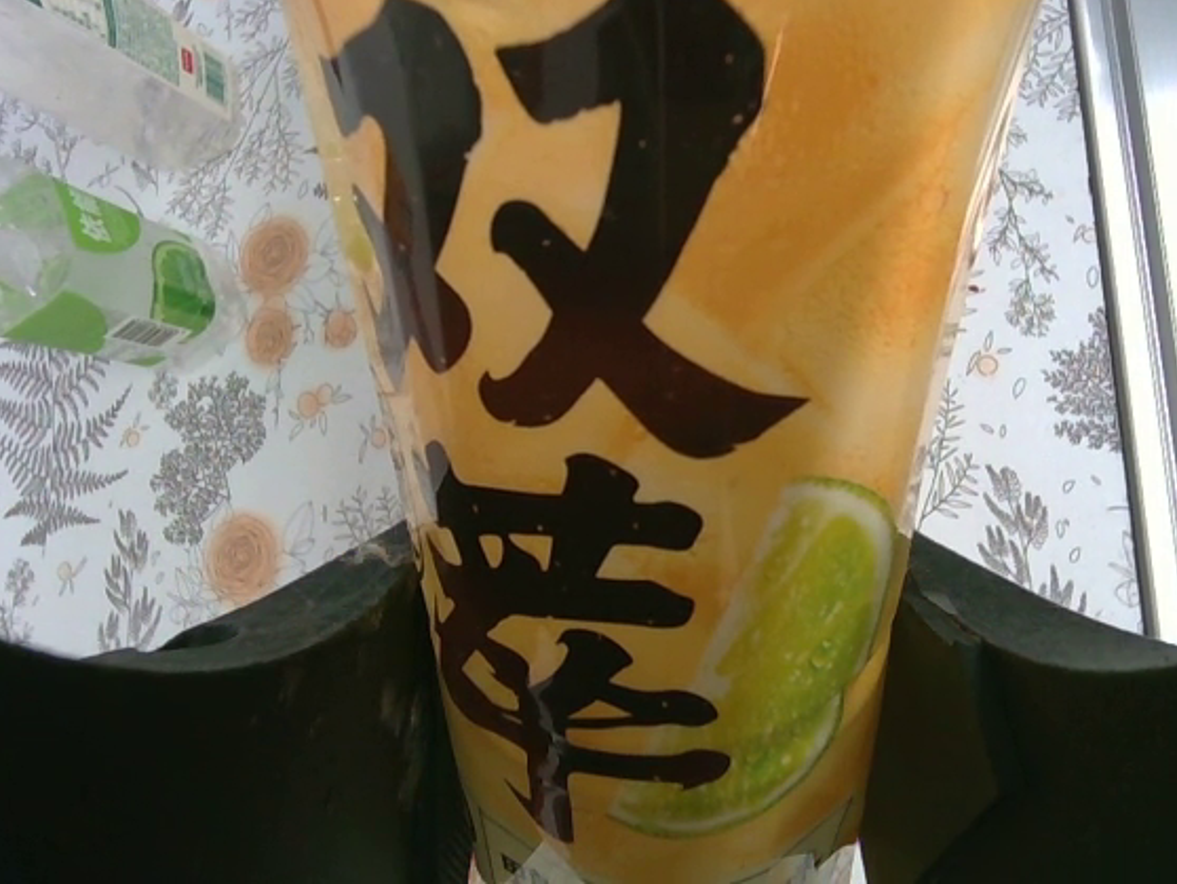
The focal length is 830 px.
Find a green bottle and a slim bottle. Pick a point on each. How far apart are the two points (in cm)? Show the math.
Green bottle: at (93, 271), depth ≈ 32.6 cm
Slim bottle: at (114, 41), depth ≈ 35.3 cm
Gap across the image ≈ 10.3 cm
Depth gap = 35.3 - 32.6 = 2.7 cm
Straight-line distance = √(gap across the image² + depth gap²) = √(10.3² + 2.7²) = 10.6 cm
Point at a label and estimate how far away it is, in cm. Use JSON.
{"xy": [663, 294], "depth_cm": 5.9}
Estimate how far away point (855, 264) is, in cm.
5.8
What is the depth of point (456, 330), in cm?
6.4
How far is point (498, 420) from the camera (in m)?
0.07
